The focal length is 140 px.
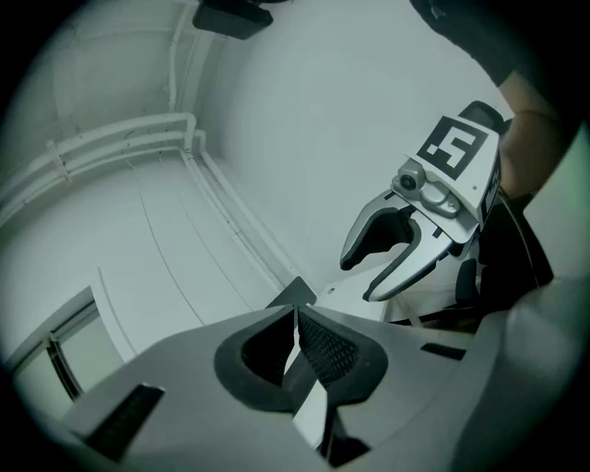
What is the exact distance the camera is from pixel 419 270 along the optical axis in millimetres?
89

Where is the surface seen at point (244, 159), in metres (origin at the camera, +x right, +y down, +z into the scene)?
(-0.443, -0.687, 1.112)

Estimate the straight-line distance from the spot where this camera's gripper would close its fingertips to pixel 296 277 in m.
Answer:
0.862

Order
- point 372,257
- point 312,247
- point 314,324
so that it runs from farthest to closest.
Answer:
1. point 312,247
2. point 372,257
3. point 314,324

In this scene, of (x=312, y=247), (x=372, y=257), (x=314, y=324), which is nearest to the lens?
(x=314, y=324)

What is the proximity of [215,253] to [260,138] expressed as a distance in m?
0.943

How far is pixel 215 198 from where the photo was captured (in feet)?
3.445

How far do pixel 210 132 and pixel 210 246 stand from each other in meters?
1.444

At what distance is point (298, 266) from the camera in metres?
1.068

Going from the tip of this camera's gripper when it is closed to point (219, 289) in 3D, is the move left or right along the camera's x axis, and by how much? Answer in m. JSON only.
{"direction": "left", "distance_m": 0.500}

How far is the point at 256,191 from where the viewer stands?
1.134m

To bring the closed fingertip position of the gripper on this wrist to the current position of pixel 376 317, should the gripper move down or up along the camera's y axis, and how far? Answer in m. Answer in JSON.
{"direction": "down", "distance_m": 0.270}

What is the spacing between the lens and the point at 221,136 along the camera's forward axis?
4.010 ft

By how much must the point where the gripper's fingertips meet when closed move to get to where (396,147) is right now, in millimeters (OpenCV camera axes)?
(480, -474, 400)

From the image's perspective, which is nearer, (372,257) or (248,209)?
(372,257)

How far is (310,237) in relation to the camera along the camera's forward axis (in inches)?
38.13

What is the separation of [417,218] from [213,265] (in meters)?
1.045

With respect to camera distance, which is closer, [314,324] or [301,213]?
[314,324]

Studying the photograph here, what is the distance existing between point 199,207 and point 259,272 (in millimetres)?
717

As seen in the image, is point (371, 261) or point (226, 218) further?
point (226, 218)

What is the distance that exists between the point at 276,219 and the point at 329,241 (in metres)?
0.457

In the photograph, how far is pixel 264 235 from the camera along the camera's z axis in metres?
1.101

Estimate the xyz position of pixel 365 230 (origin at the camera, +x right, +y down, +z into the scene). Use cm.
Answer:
(8.2, -0.6, 15.1)

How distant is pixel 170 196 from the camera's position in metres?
0.893

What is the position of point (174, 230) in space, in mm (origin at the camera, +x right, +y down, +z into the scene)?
(-858, -36, 819)

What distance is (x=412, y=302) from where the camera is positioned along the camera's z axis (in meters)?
0.663

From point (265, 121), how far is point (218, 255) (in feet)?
3.484
